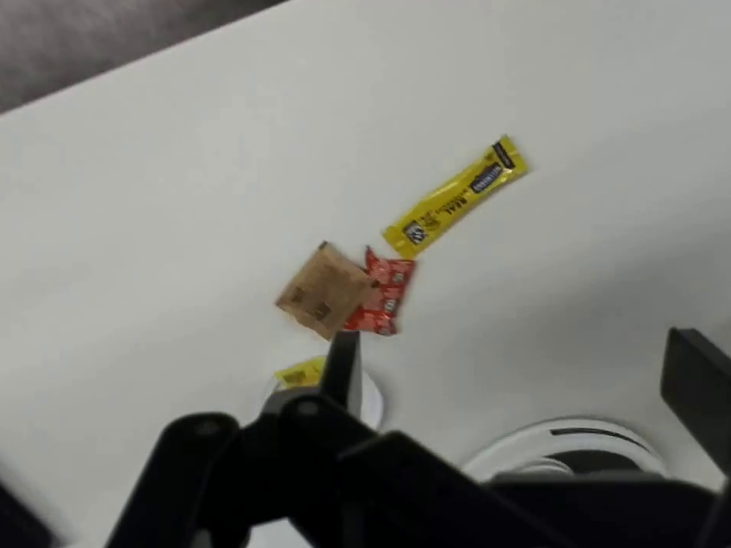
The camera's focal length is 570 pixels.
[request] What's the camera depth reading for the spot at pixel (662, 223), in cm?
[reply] 41.6
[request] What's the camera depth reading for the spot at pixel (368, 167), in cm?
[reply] 38.2
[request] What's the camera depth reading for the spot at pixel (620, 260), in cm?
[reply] 42.6
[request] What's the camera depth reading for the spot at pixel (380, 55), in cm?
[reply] 35.4
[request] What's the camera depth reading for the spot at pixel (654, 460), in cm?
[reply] 47.7
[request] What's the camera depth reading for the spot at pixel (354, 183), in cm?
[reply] 38.5
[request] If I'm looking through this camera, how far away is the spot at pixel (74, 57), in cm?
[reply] 103.5
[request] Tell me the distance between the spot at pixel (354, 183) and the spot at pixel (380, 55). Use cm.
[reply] 8.3
